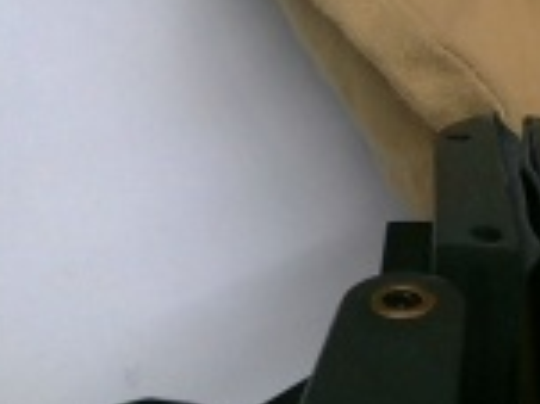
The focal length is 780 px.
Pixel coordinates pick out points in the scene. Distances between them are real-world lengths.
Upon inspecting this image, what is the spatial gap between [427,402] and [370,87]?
0.346ft

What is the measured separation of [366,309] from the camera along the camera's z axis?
0.074 meters

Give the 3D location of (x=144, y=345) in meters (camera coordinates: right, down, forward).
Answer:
(-0.021, 0.026, 0.151)

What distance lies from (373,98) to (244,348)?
0.180 feet

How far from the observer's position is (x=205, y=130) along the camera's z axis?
0.577 feet

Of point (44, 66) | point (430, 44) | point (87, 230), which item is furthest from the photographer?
point (44, 66)

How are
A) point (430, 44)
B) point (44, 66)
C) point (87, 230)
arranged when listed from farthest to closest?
point (44, 66) → point (87, 230) → point (430, 44)

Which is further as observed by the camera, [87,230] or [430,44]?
[87,230]

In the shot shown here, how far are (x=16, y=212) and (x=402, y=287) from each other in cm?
11.2

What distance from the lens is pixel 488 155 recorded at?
100 millimetres

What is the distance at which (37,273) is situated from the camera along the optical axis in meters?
0.161

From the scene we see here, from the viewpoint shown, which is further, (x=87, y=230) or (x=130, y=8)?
(x=130, y=8)

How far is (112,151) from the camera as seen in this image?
0.175 metres

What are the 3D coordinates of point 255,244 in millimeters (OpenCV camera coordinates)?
(-2, 8, 159)

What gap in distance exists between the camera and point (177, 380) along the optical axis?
0.479 ft

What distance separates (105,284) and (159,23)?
0.227 ft

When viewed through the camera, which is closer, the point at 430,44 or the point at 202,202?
the point at 430,44

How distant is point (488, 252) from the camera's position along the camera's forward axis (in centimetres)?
7.9

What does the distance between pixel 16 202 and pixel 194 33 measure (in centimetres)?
5.5

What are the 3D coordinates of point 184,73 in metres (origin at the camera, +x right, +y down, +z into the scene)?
(-0.018, -0.029, 0.186)

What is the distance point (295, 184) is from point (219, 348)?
1.48 inches

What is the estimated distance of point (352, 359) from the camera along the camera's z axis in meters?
0.068

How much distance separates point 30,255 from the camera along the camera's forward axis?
16.4cm
